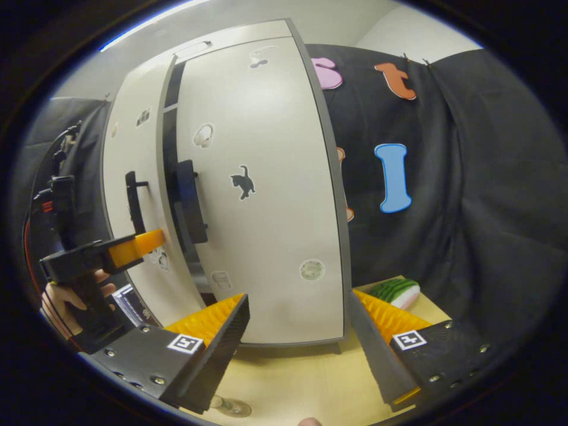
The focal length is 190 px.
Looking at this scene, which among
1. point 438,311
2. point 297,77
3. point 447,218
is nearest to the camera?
point 297,77

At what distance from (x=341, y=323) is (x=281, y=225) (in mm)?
268

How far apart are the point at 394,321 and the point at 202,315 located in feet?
0.406

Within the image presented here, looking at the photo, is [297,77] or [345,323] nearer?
[297,77]

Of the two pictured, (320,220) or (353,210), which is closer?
(320,220)

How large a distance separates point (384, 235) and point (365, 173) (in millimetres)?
286

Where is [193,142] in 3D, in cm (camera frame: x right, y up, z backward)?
(-15.5, 13.7, -27.6)

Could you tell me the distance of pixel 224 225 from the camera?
0.297m

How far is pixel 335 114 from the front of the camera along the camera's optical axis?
1.978ft

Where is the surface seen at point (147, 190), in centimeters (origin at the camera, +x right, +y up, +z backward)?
(-19.9, 3.9, -22.0)

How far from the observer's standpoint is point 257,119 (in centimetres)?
26.5

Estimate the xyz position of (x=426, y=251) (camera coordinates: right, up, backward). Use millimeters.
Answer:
(635, -191, -655)

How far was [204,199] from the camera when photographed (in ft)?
0.958

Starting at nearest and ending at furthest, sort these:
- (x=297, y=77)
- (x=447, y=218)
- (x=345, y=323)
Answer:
(x=297, y=77) < (x=345, y=323) < (x=447, y=218)

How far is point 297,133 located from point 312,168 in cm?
6.8

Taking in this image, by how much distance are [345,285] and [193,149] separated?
37.4 centimetres

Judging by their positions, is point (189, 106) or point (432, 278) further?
point (432, 278)

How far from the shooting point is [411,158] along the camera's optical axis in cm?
59.4

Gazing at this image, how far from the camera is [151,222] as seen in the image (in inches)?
9.01

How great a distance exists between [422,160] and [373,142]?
0.229 metres

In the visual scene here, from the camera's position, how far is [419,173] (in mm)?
600

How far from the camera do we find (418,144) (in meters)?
0.575

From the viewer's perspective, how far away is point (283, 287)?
1.011ft
